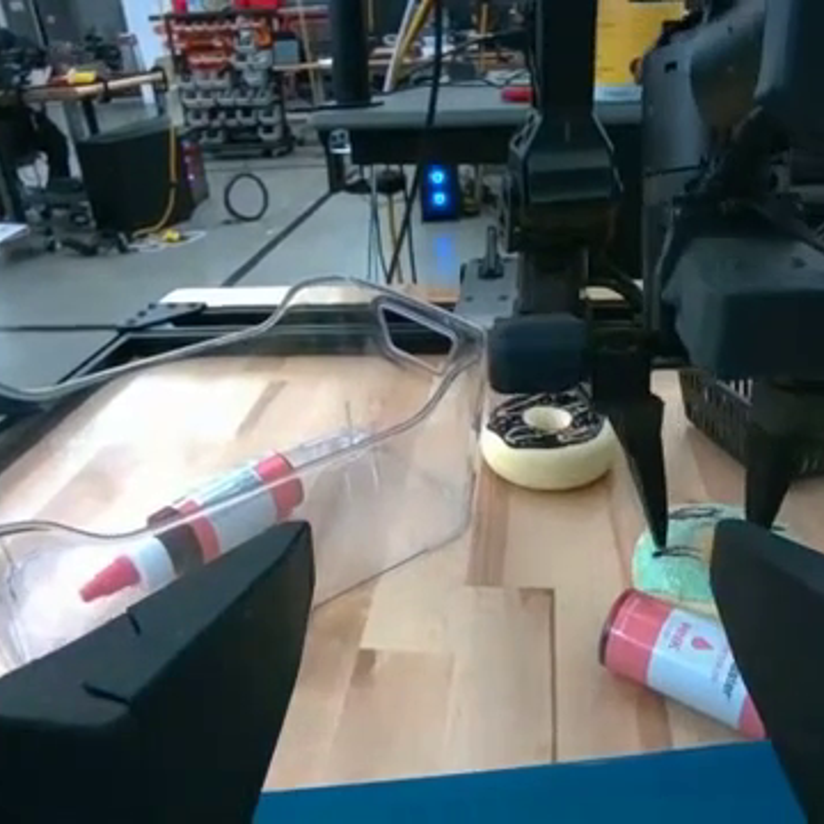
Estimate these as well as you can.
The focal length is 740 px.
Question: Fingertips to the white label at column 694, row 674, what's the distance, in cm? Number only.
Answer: 20.3

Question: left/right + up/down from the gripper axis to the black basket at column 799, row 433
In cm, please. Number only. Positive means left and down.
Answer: (-13.5, 5.5)

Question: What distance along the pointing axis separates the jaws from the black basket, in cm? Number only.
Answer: 19.1

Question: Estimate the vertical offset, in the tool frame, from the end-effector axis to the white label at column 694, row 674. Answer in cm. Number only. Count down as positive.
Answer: 13.0

